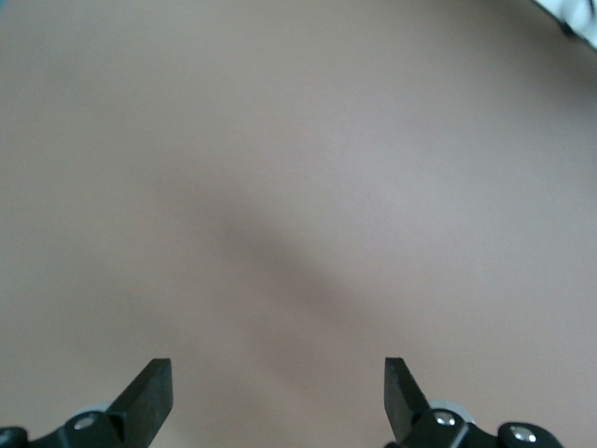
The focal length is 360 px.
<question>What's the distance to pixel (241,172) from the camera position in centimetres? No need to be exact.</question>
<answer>48</answer>
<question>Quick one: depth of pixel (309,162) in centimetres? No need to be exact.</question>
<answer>47</answer>
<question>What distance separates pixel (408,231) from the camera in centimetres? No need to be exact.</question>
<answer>45</answer>
